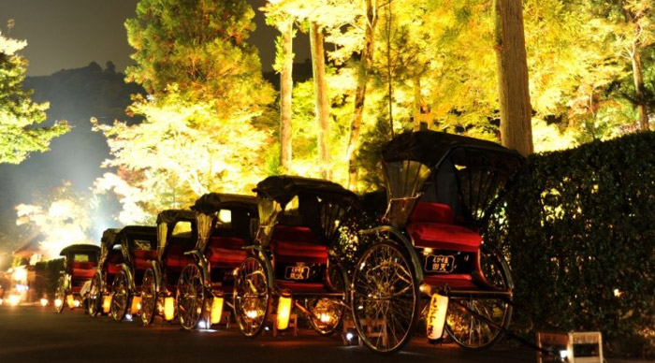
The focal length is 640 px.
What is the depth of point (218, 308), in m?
9.258
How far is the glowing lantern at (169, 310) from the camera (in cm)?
1092.2
